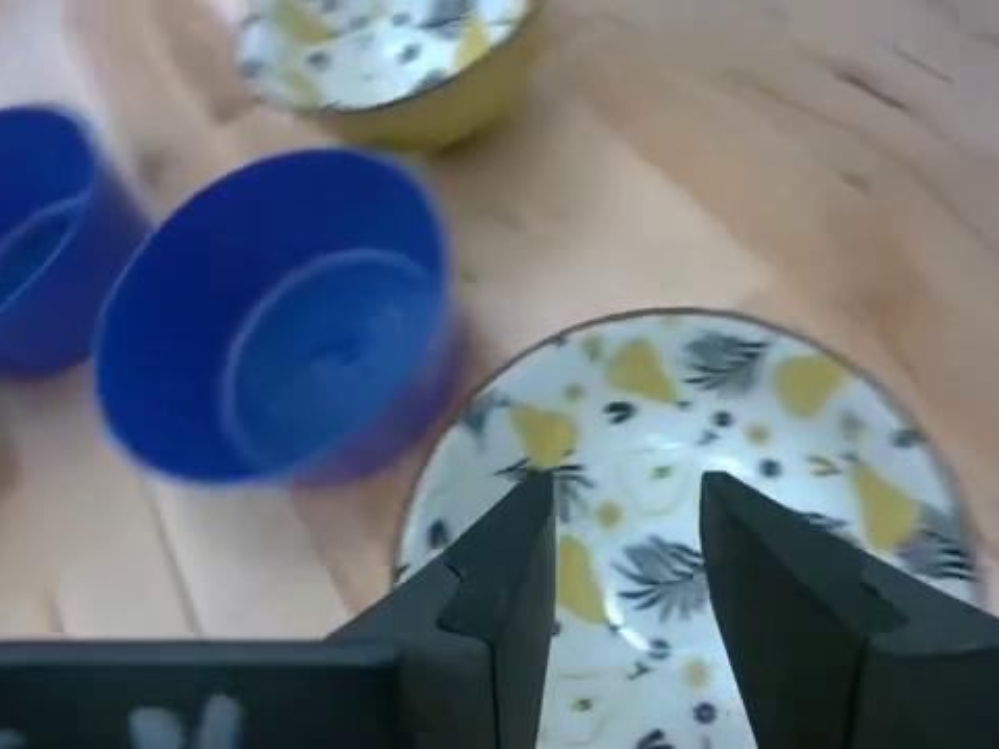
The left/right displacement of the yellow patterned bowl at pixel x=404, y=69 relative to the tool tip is 7.9 centimetres to the left.
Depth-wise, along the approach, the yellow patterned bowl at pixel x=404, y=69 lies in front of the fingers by 22.5 centimetres.
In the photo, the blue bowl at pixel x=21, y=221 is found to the left of the gripper.
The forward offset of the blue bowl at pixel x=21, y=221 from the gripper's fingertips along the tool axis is 21.7 centimetres.
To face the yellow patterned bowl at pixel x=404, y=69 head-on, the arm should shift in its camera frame up.
